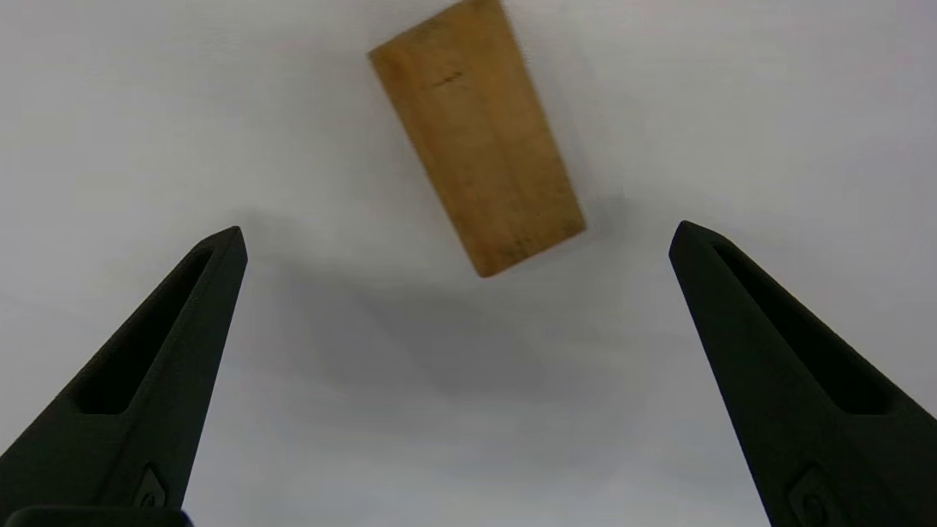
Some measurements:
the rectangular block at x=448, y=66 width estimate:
3.2cm.
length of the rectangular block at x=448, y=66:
6.6cm.
